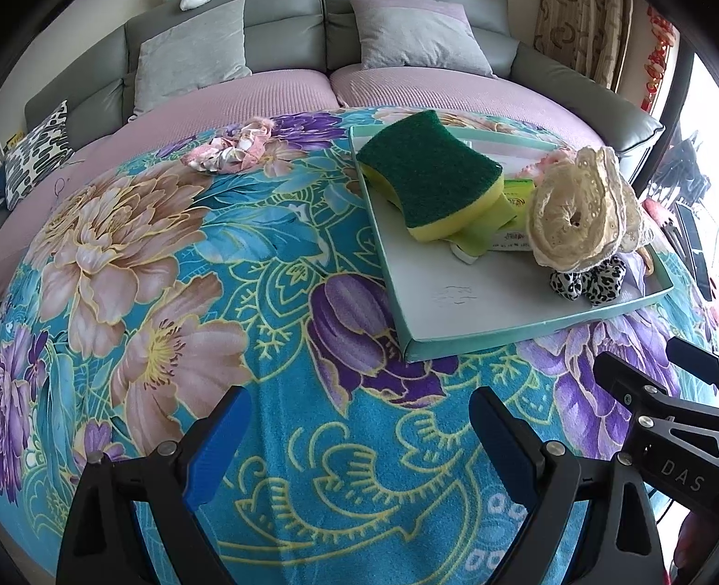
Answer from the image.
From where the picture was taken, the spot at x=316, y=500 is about 105 millimeters away.
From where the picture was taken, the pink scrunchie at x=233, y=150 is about 243 millimeters away.
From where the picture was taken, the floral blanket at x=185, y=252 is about 192 millimeters away.
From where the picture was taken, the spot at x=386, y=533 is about 95 millimeters away.
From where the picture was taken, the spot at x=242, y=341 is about 154 millimeters away.
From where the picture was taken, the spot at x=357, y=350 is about 154 millimeters away.
